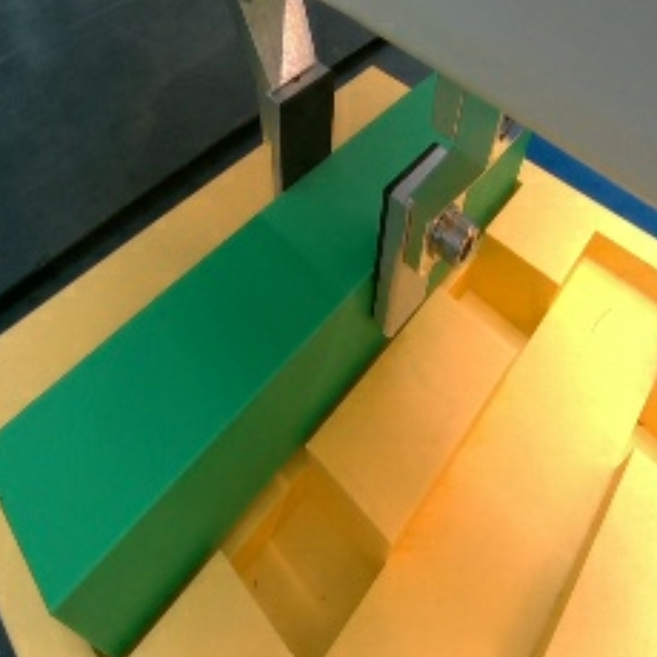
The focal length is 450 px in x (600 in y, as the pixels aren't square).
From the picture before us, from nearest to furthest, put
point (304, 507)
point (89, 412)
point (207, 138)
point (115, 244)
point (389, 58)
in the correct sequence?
point (89, 412) → point (304, 507) → point (115, 244) → point (207, 138) → point (389, 58)

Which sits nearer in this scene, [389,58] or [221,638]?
[221,638]

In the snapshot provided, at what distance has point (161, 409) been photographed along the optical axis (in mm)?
100

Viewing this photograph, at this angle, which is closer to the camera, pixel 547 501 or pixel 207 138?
pixel 547 501

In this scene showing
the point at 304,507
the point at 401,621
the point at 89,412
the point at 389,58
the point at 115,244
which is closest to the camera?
the point at 89,412

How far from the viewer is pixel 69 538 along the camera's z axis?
0.086 metres

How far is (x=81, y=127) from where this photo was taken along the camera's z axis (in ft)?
0.807

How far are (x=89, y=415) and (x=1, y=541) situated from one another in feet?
0.159

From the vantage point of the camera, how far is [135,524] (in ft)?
0.289

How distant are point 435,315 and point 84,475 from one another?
116 millimetres

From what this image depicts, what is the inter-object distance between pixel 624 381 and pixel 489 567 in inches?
3.07

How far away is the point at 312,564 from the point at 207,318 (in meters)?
0.069

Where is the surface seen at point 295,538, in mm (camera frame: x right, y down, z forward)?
(-11, 52, 144)

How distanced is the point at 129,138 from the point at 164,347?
19.1 cm

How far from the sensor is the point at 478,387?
5.79 inches

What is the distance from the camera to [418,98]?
0.565 feet

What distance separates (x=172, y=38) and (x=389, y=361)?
222mm

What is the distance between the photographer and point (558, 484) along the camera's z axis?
5.57 inches

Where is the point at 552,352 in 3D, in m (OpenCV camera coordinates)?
(0.083, 0.007, 0.167)

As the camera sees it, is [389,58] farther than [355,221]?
Yes

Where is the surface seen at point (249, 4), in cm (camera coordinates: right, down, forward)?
(-2.0, -6.1, 11.3)

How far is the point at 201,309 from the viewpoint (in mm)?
115

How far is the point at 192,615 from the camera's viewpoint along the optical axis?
0.109 m
